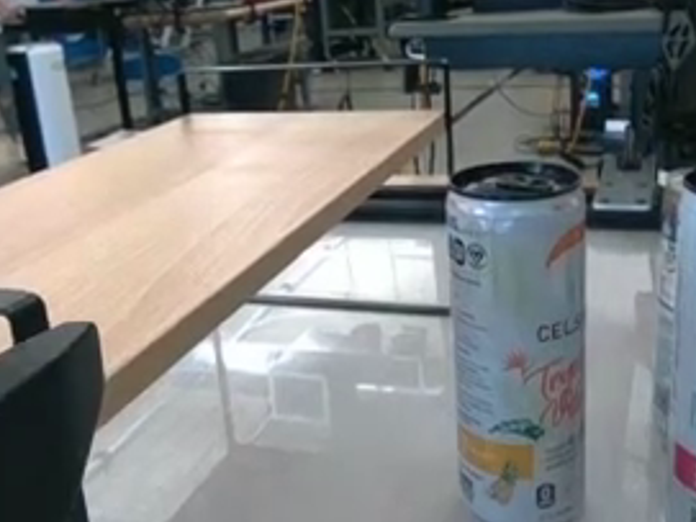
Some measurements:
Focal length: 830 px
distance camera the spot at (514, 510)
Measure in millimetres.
About 376 mm.
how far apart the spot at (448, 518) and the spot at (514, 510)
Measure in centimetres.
About 3.8 cm.
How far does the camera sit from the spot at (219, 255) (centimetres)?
About 31.9 cm.
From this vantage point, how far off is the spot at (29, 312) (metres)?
About 0.189 m.
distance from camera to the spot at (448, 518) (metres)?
About 0.400 m.
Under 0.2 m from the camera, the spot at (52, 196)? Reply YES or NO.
NO.
